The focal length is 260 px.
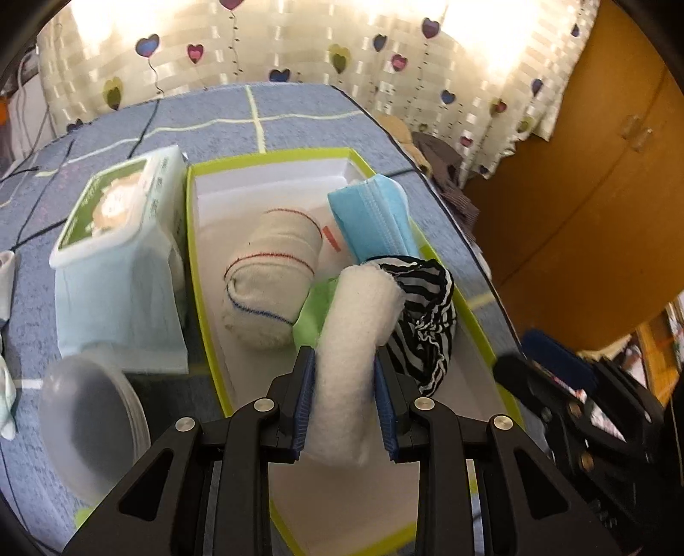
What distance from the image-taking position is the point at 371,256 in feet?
0.537

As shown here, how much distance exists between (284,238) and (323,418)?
92 mm

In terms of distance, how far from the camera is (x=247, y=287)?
122 mm

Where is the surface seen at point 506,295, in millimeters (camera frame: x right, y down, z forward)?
(625, 60, 862)

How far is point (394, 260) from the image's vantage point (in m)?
0.149

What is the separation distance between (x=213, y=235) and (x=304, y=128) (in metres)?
0.203

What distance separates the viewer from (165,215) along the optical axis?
0.116 m

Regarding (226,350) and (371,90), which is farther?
(371,90)

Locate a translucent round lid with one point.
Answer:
[85, 406]

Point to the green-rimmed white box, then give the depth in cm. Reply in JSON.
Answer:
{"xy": [265, 179], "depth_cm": 21.6}

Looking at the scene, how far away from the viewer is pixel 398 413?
0.240ft

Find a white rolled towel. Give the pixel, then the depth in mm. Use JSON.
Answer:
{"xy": [357, 342], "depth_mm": 112}

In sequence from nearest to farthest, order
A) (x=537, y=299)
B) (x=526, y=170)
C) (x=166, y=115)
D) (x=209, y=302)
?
(x=209, y=302) < (x=166, y=115) < (x=526, y=170) < (x=537, y=299)

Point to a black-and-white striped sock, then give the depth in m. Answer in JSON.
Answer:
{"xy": [424, 316], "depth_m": 0.140}

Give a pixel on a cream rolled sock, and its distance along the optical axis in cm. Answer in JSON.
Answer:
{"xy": [269, 278], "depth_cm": 12.4}

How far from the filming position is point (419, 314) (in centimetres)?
14.0

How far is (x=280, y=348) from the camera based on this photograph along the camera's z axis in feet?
0.488

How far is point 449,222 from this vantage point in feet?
0.783

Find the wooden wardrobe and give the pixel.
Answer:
(599,171)

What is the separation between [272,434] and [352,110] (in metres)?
0.415

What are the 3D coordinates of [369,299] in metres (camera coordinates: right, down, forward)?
(0.013, 0.010, 0.127)

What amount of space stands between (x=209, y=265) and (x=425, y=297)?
14.5cm

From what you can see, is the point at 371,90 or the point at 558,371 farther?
the point at 371,90
